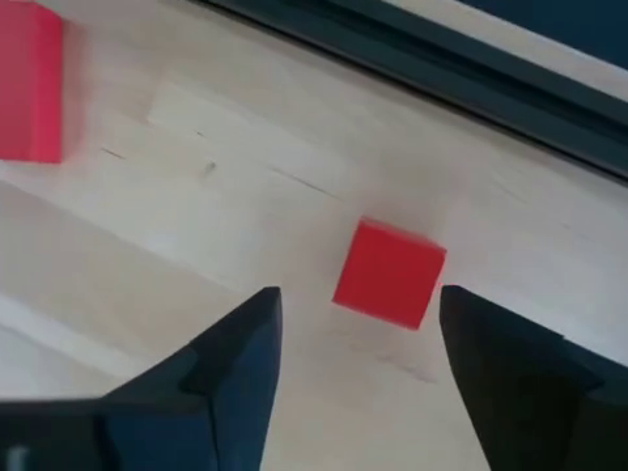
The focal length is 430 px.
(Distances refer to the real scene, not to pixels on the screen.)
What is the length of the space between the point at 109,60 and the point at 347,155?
10.6cm

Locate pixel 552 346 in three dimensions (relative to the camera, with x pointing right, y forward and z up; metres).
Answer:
(0.040, 0.070, -0.019)

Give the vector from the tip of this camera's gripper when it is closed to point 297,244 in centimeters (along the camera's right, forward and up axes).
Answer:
(-1.9, 6.5, 1.4)

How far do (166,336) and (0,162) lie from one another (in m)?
0.106

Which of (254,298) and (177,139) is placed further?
(177,139)

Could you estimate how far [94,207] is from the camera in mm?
184

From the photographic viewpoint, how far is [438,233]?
167 millimetres

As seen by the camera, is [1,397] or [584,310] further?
[1,397]

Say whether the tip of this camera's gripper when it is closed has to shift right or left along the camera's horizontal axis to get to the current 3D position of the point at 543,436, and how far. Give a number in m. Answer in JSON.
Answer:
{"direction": "right", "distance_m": 0.023}

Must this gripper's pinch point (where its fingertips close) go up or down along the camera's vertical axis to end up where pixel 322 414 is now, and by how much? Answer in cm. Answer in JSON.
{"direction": "down", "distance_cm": 5.8}

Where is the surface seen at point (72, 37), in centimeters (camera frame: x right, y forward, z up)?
(-10.0, 17.7, 8.3)

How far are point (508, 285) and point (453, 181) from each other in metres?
0.046

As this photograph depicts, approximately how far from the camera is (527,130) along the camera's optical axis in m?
0.152

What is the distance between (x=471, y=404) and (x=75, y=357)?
0.580 feet

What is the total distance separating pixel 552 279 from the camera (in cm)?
16.3

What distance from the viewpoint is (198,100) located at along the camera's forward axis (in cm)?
17.3

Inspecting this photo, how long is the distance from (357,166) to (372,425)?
0.108 m

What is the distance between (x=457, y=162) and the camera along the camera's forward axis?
0.163 metres

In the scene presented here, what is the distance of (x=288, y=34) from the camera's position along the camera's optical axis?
0.525 feet

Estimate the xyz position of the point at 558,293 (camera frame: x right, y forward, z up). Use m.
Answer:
(0.095, 0.163, -0.023)

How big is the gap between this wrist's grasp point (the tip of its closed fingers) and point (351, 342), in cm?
7.2

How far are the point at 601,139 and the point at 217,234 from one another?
0.149 m

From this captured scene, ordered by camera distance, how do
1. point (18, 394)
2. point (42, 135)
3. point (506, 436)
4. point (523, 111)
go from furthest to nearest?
point (18, 394), point (42, 135), point (523, 111), point (506, 436)

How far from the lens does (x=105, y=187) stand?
0.183 metres

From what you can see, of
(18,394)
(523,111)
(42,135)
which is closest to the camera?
(523,111)

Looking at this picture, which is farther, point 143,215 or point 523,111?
point 143,215

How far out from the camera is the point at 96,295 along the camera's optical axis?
18.9 centimetres
